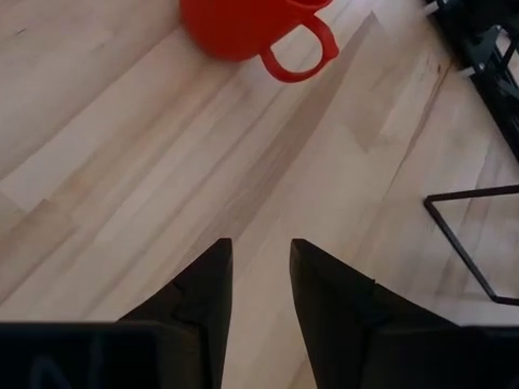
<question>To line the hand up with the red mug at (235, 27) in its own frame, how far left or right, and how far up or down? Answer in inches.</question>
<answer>0.4 in to the left and 3.3 in up</answer>
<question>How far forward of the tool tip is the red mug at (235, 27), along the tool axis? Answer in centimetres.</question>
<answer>17.4 cm</answer>
